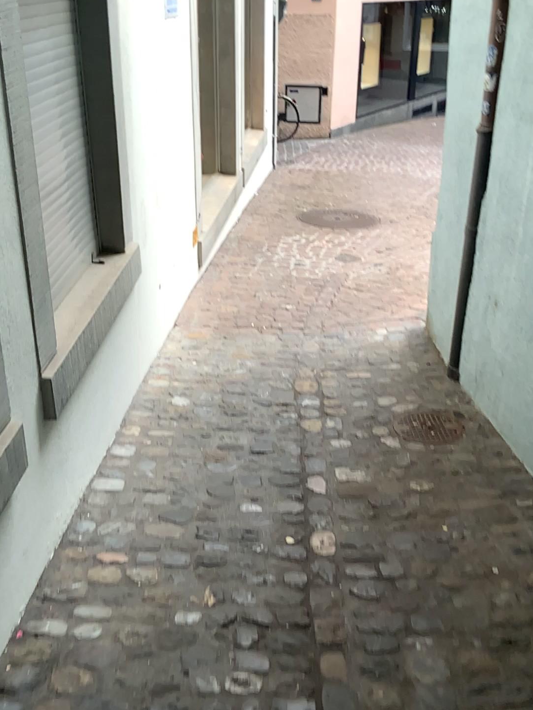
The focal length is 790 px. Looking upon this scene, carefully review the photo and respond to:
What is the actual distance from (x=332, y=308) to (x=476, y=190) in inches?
55.5

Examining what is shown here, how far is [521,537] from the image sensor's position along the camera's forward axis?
8.08ft

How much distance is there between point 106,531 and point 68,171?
1.21 meters

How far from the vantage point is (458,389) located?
3512 mm

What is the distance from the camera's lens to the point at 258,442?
311cm

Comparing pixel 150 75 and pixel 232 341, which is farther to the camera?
pixel 232 341

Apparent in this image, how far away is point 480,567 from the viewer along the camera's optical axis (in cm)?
234

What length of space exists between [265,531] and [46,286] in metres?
1.02

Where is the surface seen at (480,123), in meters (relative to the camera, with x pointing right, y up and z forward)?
(0.89, 0.96, 3.21)

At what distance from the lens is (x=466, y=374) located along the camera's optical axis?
11.5 ft

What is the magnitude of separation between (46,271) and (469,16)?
1.93 metres

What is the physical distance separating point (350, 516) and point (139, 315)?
4.25 feet

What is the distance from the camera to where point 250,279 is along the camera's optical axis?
4980mm

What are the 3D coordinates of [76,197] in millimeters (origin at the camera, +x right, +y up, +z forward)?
(-675, 560, 2793)

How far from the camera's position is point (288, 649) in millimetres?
2062

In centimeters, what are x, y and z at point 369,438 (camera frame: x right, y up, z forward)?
(41, -33, 315)

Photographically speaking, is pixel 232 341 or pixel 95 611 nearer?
pixel 95 611

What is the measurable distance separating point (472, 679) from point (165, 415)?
66.3 inches

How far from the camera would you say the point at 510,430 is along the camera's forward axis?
2.95 meters

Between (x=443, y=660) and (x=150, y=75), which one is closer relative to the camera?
(x=443, y=660)

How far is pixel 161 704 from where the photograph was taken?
6.12 feet

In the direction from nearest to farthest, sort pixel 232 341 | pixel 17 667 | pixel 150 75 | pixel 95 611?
pixel 17 667
pixel 95 611
pixel 150 75
pixel 232 341

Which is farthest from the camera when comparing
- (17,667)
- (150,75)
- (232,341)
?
(232,341)
